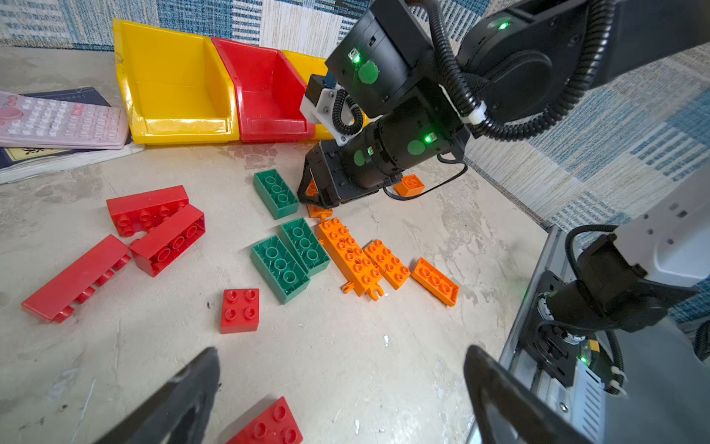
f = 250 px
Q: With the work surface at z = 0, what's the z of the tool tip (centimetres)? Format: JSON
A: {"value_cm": 15.9}
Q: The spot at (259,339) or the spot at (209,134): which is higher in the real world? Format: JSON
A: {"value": "spot at (209,134)"}
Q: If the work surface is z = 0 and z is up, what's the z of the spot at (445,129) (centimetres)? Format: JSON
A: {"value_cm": 18.7}
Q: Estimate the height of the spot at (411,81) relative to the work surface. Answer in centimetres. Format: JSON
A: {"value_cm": 20.4}
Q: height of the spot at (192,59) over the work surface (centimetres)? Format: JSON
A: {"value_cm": 4.8}
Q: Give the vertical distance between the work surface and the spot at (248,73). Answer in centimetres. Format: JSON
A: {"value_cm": 3.5}
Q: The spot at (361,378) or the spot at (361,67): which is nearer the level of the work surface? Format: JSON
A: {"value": "spot at (361,378)"}
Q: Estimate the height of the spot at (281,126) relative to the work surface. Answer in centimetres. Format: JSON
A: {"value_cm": 3.9}
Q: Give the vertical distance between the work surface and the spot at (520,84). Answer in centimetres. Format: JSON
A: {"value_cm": 23.5}
